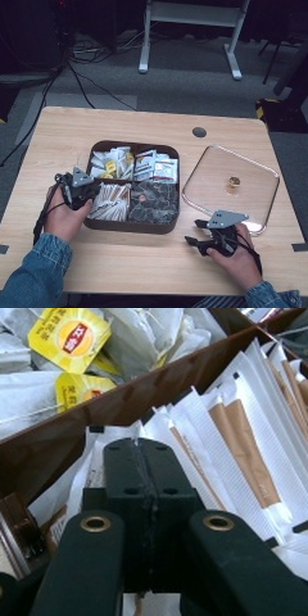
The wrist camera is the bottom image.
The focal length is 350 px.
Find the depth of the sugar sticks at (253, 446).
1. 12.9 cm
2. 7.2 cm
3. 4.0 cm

1

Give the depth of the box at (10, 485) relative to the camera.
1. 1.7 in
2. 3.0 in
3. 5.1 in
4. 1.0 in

3

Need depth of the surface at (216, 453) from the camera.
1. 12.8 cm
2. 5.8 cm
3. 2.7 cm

1

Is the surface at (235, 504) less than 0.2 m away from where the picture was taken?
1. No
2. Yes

2

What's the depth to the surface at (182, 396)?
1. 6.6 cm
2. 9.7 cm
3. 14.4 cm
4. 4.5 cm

3

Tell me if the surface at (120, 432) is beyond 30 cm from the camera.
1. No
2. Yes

1

